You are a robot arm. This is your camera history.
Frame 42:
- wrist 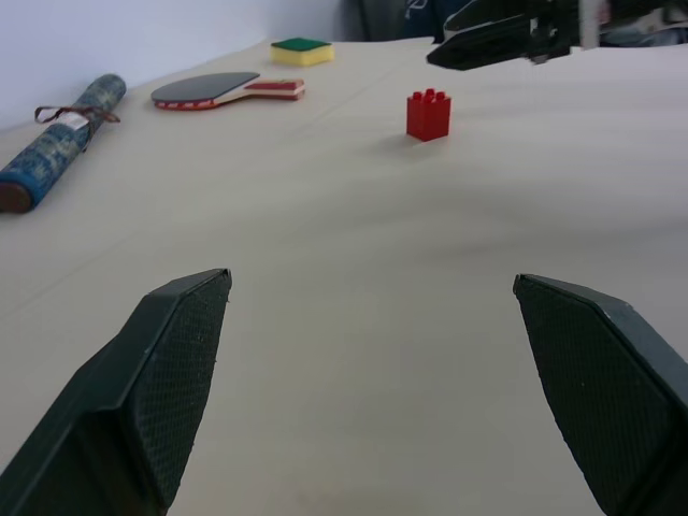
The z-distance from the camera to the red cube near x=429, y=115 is 0.405 metres.
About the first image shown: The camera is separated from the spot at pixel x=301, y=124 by 0.487 metres.
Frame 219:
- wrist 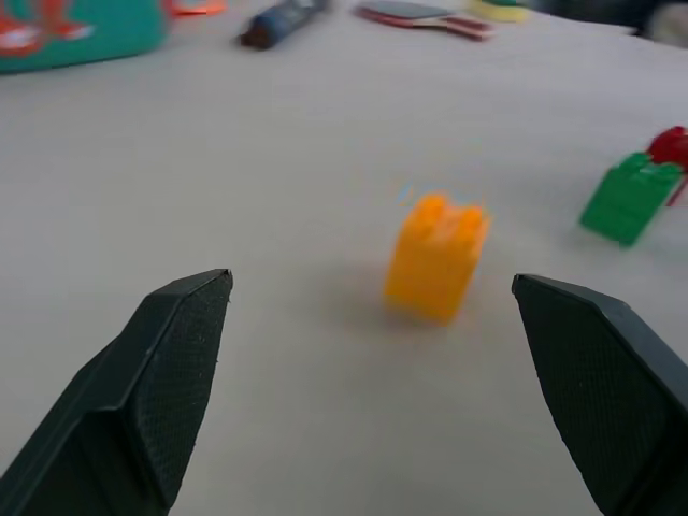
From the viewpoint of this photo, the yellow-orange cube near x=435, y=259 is 0.157 metres away.
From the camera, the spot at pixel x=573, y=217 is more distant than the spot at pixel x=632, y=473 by 0.179 metres.
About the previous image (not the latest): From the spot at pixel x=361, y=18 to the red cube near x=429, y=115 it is 0.763 metres.
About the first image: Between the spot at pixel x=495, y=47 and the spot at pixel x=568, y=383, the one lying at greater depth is the spot at pixel x=495, y=47.
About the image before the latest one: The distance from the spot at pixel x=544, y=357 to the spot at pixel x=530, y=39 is 0.269 metres.
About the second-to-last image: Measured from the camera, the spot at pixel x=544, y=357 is 0.089 metres away.
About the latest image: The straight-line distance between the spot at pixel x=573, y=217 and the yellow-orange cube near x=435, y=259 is 0.131 metres.
